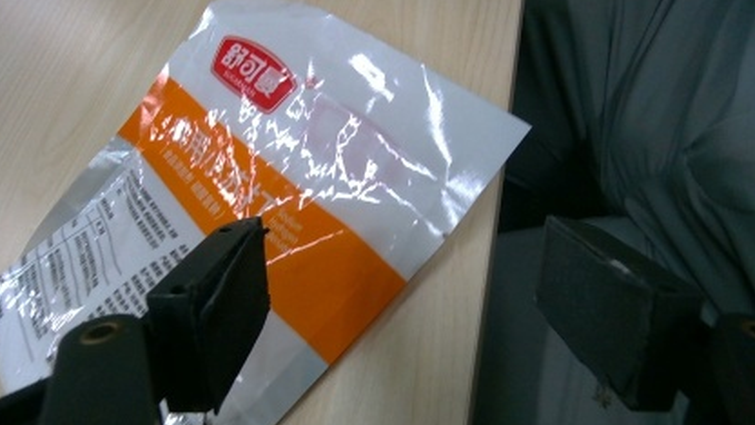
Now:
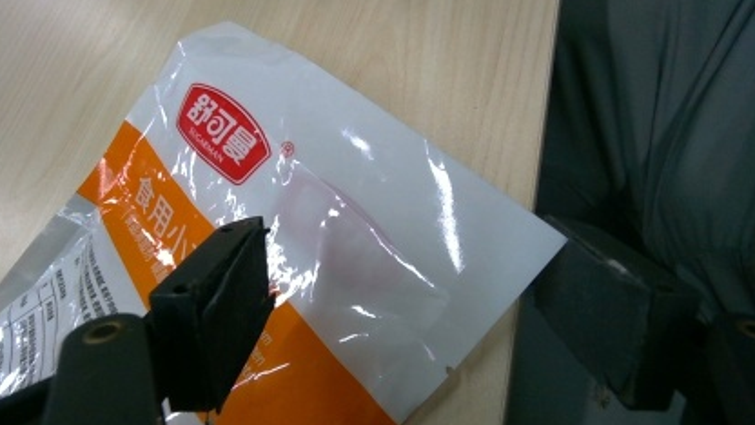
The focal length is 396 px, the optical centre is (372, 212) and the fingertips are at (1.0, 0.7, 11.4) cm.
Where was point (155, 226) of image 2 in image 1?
[191, 156]
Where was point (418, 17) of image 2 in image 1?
out of view
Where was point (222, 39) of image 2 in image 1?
[247, 1]
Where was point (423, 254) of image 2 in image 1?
[423, 153]
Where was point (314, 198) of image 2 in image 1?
[334, 118]
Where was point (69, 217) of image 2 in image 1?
[110, 155]
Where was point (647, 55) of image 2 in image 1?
[599, 25]
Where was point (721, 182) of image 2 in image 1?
[656, 123]
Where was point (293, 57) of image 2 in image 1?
[312, 10]
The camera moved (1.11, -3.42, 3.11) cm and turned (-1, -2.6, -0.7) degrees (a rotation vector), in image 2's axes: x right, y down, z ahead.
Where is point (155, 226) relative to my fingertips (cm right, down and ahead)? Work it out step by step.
Same point in image 1: (191, 156)
Lens distortion: small
Without the rotation = (191, 156) rotated by (1, 2.6, 0.7) degrees = (213, 148)
Disparity in y = 148 - 226 = -78 px
Pixels from centre = 148 - 212 = -64 px
Depth = (focal length * move down - pixels from centre * move ahead) / disparity = (396 * (-3.42) - (-64) * 3.11) / (-78) = (-1354.32 - (-199.04)) / (-78) = -1155.28 / (-78) = 14.8 cm
Right of the camera = (x - centre x) * depth / focal length = (155 - 372) * 14.8 / 396 = -8.1 cm
Down from the camera = (y - centre y) * depth / focal length = (226 - 212) * 14.8 / 396 = 0.5 cm
Offset = (right, down, depth) - fingertips = (-8.1, 0.5, 14.8) - (1.0, 0.7, 11.4) = (-9.1, -0.2, 3.4) cm
Between the fingers? no
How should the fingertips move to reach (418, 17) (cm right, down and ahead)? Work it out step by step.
Same point in image 1: out of view, so can't triangulate
Estimated depth: about 15.5 cm
Right of the camera = (x - centre x) * depth / focal length = (418 - 372) * 15.5 / 396 = 1.8 cm
Down from the camera = (y - centre y) * depth / focal length = (17 - 212) * 15.5 / 396 = -7.6 cm
Offset = (right, down, depth) - fingertips = (1.8, -7.6, 15.5) - (1.0, 0.7, 11.4) = (0.8, -8.3, 4.1) cm
Between the fingers? no
